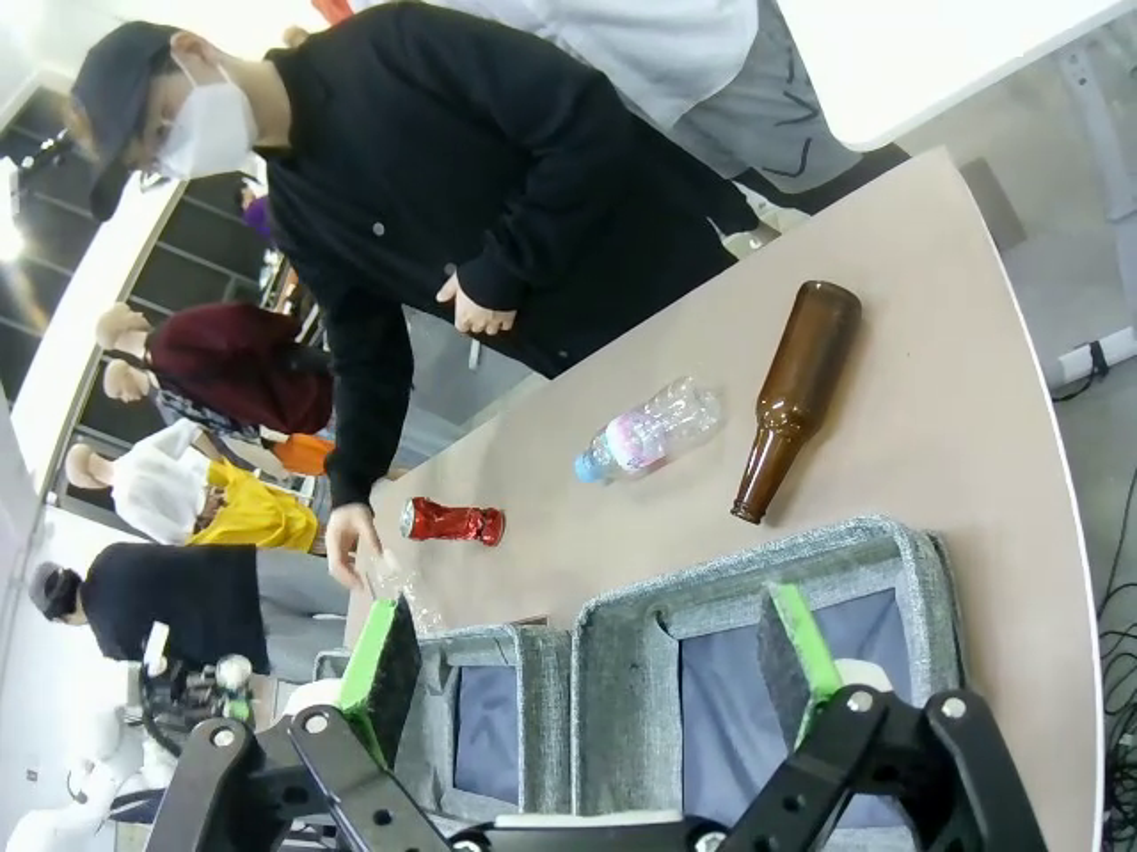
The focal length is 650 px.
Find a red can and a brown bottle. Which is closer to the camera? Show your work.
Red can: pixel (429, 519), depth ≈ 77.2 cm
Brown bottle: pixel (811, 355), depth ≈ 47.1 cm
Depths: 47.1 < 77.2
Closer: brown bottle
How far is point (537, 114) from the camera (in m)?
0.627
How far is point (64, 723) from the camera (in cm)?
369.7
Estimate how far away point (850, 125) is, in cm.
56.3
